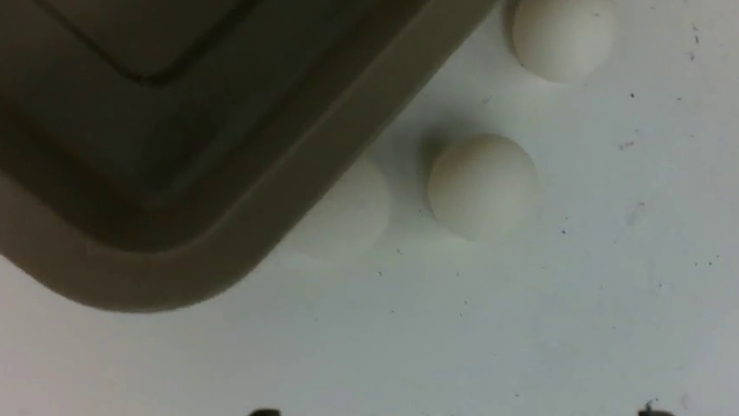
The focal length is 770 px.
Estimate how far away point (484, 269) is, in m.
0.298
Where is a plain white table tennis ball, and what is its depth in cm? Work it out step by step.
Position in the image: (565, 20)
Edge pixels: (512, 28), (615, 28)
Size in pixels = 615 - 512 = 103 px
Actual size ≈ 3.8 cm
Distance from the camera = focal length * actual size / size in pixels = 770 * 3.8 / 103 = 28.4 cm
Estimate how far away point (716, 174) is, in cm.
34.7
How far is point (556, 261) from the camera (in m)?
0.311
